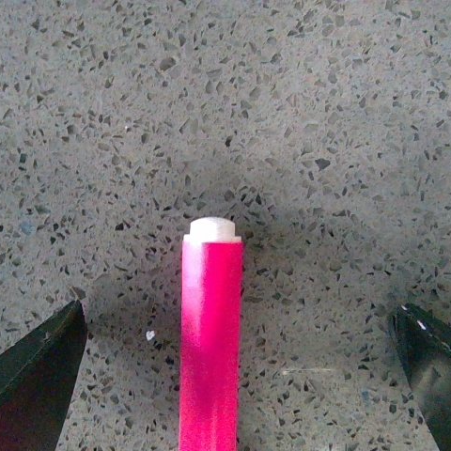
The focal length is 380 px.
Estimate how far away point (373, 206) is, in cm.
10.0
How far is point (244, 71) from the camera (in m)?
0.10
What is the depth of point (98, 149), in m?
0.10
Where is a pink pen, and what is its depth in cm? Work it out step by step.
Pixel: (212, 251)
Edges: (182, 334), (239, 335)
Span in the image = √((239 − 182)² + (335 − 334)²) = 57 px
True span ≈ 1.4 cm
Distance from the camera = focal length × true span ÷ span in the image = 380 × 1.4 ÷ 57 = 9.3 cm
